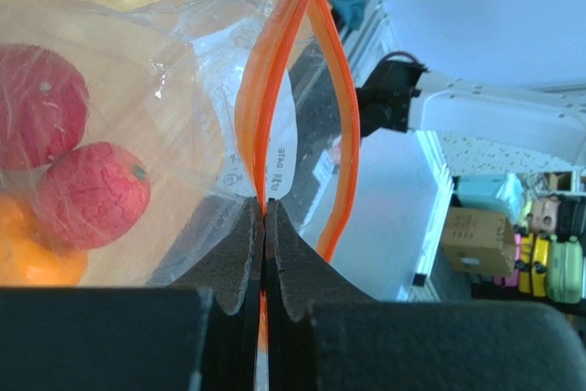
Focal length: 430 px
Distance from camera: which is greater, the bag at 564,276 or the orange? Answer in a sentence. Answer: Ranking the bag at 564,276 and the orange by depth, the farther comes out as the bag.
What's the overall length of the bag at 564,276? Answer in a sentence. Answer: The actual length of the bag at 564,276 is close to 47.3 cm.
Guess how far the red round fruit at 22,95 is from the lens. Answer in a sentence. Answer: The red round fruit at 22,95 appears at a camera distance of 17.8 cm.
